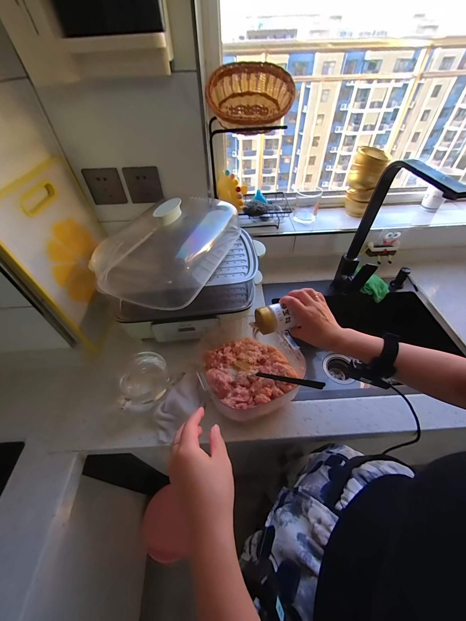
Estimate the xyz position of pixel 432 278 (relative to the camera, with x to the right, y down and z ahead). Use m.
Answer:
(0.610, -0.099, 0.726)

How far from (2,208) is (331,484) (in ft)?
2.088

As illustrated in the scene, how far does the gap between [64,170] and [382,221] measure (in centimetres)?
92.0

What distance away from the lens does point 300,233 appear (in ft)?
2.354

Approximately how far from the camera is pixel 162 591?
84.6 cm

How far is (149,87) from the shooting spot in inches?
17.83

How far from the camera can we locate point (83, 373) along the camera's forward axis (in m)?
0.550

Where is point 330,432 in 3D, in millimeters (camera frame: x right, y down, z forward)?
(193, 240, 470)

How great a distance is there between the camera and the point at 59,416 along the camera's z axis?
495 mm

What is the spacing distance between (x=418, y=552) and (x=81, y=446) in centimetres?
53.1

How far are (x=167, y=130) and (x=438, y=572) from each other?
2.586ft

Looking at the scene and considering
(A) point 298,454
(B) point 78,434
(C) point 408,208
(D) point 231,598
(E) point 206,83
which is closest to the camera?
(D) point 231,598

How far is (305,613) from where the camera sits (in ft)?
0.781

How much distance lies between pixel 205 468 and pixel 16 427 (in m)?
0.466

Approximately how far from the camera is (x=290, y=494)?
0.351 m

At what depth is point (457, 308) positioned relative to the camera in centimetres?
65.0

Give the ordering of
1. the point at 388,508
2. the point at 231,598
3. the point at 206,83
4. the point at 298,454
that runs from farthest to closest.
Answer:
1. the point at 298,454
2. the point at 206,83
3. the point at 388,508
4. the point at 231,598

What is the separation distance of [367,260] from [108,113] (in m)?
0.770

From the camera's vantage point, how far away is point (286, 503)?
1.122 feet

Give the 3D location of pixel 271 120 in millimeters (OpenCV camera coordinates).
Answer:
(85, -424, 530)

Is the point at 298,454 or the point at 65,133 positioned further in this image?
the point at 298,454

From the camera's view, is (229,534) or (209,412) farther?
(209,412)

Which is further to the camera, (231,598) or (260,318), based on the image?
(260,318)
